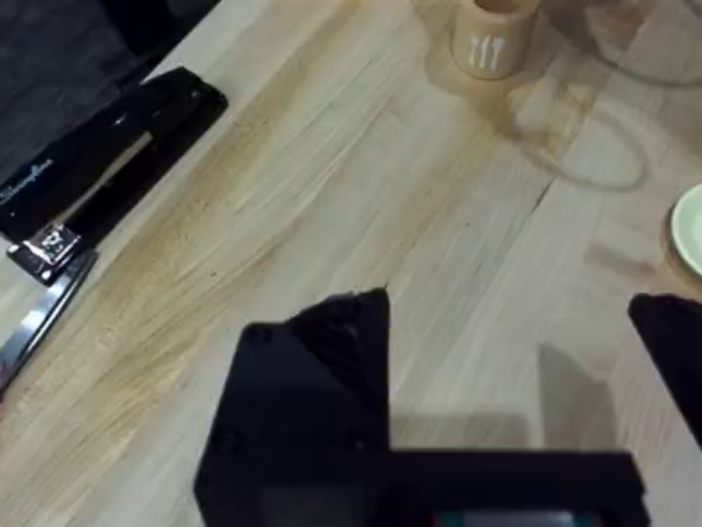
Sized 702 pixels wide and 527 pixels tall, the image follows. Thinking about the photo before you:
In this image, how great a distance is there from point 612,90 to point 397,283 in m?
0.230

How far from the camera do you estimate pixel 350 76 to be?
42.5cm

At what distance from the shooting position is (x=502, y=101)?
40.4 centimetres

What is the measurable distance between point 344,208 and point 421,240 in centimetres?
6.0

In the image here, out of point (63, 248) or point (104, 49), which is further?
point (104, 49)

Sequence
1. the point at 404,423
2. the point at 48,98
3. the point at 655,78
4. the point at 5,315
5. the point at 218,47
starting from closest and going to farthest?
the point at 404,423 → the point at 5,315 → the point at 655,78 → the point at 218,47 → the point at 48,98

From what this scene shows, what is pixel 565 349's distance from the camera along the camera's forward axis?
0.328m

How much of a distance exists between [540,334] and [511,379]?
36mm

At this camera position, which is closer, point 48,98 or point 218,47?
point 218,47

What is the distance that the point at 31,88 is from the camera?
5.114 ft

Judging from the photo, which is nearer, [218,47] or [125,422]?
[125,422]

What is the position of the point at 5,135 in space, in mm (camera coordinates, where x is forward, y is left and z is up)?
(1510, 926, 344)

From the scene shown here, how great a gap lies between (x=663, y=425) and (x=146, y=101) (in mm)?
392

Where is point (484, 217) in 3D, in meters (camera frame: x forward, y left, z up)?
(0.368, -0.094, 0.032)

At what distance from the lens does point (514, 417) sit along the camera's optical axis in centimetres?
31.5

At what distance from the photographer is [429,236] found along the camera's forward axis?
36.6 cm

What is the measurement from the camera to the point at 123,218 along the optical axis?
0.392 m

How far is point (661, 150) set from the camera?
0.376 m

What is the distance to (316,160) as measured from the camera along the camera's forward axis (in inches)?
15.67

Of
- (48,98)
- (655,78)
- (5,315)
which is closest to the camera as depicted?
(5,315)

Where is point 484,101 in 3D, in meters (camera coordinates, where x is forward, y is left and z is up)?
(0.406, -0.104, 0.125)

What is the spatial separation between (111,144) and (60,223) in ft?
0.204

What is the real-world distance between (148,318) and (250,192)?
0.111m
